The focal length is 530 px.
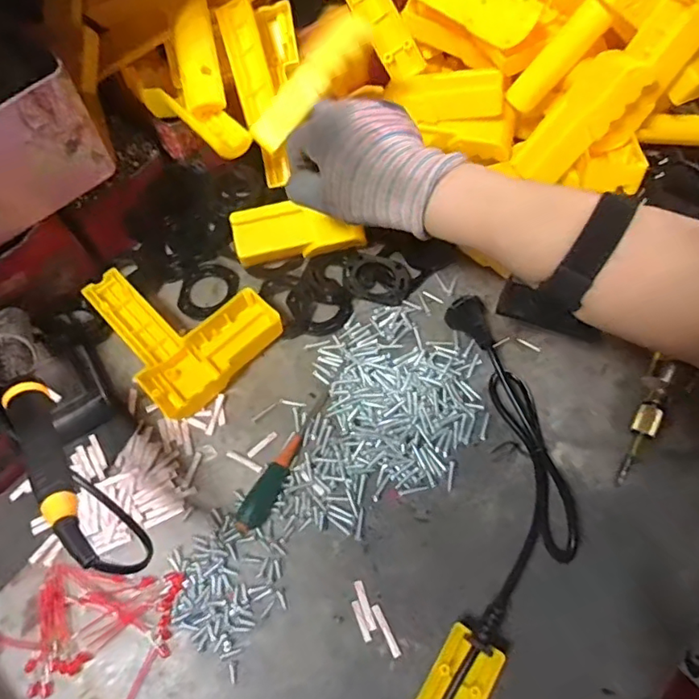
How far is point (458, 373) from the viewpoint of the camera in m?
0.425

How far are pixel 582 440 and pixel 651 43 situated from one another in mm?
316

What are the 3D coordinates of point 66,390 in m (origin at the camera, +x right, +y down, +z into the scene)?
(-0.226, 0.033, 0.421)

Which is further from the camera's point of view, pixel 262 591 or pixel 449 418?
pixel 449 418

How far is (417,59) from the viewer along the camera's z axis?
1.651 feet

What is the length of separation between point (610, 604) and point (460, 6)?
46.5cm

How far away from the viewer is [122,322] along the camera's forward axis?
43.9cm

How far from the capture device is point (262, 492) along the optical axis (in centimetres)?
38.1

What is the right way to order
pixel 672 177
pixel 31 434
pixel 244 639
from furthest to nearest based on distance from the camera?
pixel 672 177 → pixel 244 639 → pixel 31 434

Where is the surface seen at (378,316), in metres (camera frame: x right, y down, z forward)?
(0.025, -0.028, 0.455)

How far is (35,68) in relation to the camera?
1.390ft

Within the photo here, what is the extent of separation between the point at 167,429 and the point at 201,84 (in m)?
0.279

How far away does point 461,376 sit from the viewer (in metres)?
0.425

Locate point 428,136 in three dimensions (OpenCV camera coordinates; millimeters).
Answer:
(72, -194, 481)

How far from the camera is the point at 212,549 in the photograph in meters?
0.369

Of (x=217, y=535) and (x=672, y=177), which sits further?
(x=672, y=177)

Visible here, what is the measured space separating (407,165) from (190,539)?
0.964ft

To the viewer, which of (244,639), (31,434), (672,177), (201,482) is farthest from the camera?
(672,177)

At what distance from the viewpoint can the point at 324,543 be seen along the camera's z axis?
37.0cm

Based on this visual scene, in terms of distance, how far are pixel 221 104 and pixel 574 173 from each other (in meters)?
0.295

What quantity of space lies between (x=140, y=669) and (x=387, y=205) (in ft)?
1.097

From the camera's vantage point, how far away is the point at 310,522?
0.376 metres

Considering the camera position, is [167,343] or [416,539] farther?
[167,343]
